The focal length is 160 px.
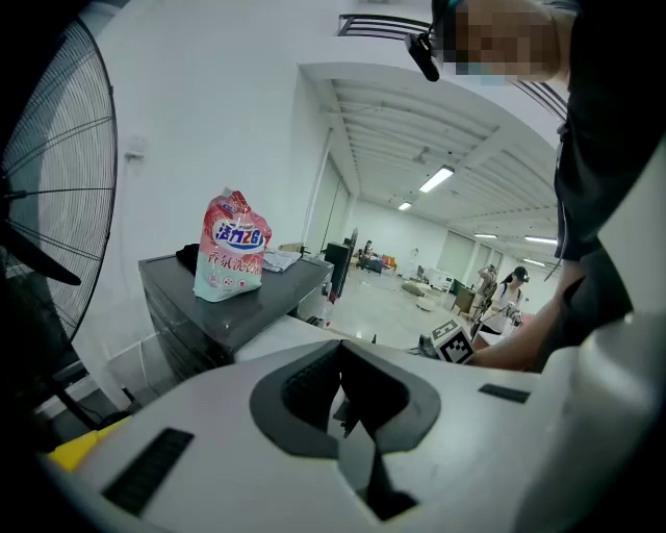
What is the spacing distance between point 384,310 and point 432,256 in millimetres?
2770

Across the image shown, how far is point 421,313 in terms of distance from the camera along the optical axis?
307.7 centimetres

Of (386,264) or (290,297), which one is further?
(386,264)

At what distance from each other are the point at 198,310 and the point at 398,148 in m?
2.999

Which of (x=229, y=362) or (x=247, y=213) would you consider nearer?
(x=229, y=362)

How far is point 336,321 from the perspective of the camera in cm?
227.5

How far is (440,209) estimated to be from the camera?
3898mm

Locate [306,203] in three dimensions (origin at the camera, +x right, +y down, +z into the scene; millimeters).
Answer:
(-388, -835, 2026)

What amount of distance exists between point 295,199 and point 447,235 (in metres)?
4.695

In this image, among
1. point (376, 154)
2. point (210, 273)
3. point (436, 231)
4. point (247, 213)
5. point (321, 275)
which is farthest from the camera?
point (436, 231)

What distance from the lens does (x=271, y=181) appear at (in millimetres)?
1190

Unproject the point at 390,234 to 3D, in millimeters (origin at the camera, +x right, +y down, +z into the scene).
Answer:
(1680, -926, 4575)

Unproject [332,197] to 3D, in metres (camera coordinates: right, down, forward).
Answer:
(-0.062, -1.531, 3.374)

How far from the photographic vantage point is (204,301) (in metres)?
0.287

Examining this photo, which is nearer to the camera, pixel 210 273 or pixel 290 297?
pixel 210 273

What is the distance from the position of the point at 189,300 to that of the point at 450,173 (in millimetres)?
2755

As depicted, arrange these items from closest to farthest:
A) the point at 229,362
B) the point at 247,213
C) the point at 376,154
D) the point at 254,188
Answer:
1. the point at 229,362
2. the point at 247,213
3. the point at 254,188
4. the point at 376,154

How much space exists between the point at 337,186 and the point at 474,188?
2.880 metres

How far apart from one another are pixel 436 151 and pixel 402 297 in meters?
3.128

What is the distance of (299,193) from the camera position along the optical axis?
5.672ft

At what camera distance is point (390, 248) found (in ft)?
15.200

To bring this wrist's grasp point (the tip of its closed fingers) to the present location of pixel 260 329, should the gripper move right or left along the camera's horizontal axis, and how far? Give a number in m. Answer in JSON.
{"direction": "left", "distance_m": 0.154}

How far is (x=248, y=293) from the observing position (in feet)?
1.242

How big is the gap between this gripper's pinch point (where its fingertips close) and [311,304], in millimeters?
443

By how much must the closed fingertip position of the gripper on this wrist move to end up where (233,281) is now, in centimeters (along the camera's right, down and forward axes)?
(-23.9, -1.6, 21.2)

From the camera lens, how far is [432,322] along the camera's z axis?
2.814 m

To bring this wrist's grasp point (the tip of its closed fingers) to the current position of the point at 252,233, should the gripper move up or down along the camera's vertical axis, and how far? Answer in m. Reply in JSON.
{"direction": "up", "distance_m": 0.141}
